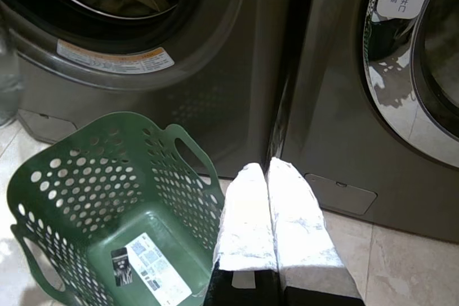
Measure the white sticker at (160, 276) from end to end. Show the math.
Actual span ≈ 19.2 cm
Edge pixels: (133, 240), (179, 302)
Apparent span = √((179 − 133)² + (302 − 240)²) = 77 px
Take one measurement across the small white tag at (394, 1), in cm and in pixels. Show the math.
Actual span ≈ 5.2 cm
Edge pixels: (378, 1), (423, 1)
Apparent span = 423 − 378 = 45 px
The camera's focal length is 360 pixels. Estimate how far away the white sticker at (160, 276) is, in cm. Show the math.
Depth = focal length × actual span / apparent span = 360 × 19.2 / 77 = 89.8 cm
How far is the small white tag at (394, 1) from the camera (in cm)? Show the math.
Depth = focal length × actual span / apparent span = 360 × 5.2 / 45 = 41.6 cm
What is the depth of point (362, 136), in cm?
66.3
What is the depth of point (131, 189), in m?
0.855
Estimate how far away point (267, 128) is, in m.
0.797
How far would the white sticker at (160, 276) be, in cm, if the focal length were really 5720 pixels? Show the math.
Depth = focal length × actual span / apparent span = 5720 × 19.2 / 77 = 1426.3 cm
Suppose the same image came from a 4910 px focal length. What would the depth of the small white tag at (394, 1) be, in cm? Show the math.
Depth = focal length × actual span / apparent span = 4910 × 5.2 / 45 = 567.4 cm
